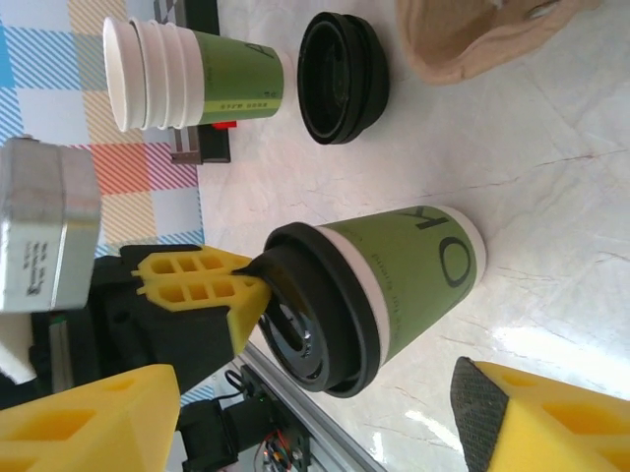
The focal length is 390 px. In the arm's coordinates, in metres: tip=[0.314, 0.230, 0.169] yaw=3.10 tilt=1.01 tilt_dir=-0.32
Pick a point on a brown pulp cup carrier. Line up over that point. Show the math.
Brown pulp cup carrier: at (456, 39)
Spot straight below the gripper: (605, 266)
Gap right in the picture ≈ -0.071 m
Gap up in the picture ≈ 0.108 m
Picture right, in the arm's axes = (cos(yaw), sin(yaw)) = (cos(3.10), sin(3.10)) = (-0.999, 0.042)
Picture up, in the arm's axes = (-sin(yaw), cos(yaw)) = (-0.042, -0.999)
Move = gap right · picture right + gap up · picture up = -0.071 · (-0.999, 0.042) + 0.108 · (-0.042, -0.999) = (0.066, -0.111) m
Target = tip + move = (0.314, 0.230) + (0.066, -0.111) = (0.380, 0.119) m
Distance to move = √(0.066² + (-0.111)²) = 0.129 m
Lined up already (within 0.02 m)? 0.129 ≥ 0.02, so no
